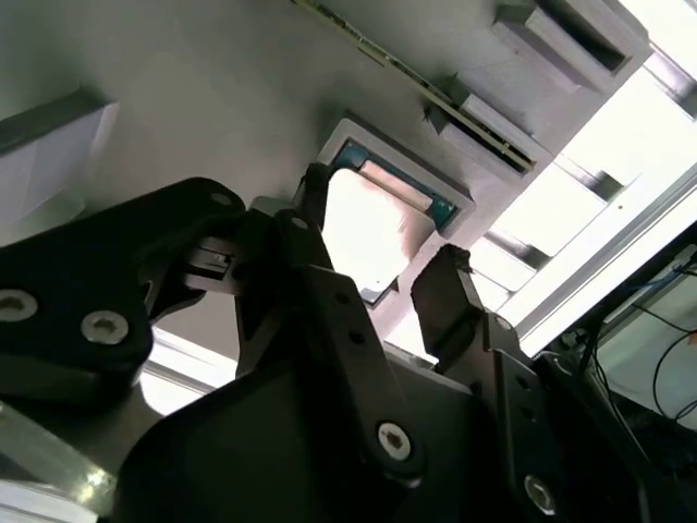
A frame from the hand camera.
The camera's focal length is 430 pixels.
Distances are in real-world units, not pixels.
From pixel (652,59) to pixel (619,241) it is 73 millimeters.
Of the two, pixel (191,217) and pixel (25,300), the farther is pixel (191,217).
Along the camera's viewing axis, pixel (557,50) is 119 millimeters out.
The actual distance between pixel (25,300) and pixel (295,98) is close to 110 millimeters.
From the viewpoint of this photo, pixel (295,98) is 148 millimeters away.
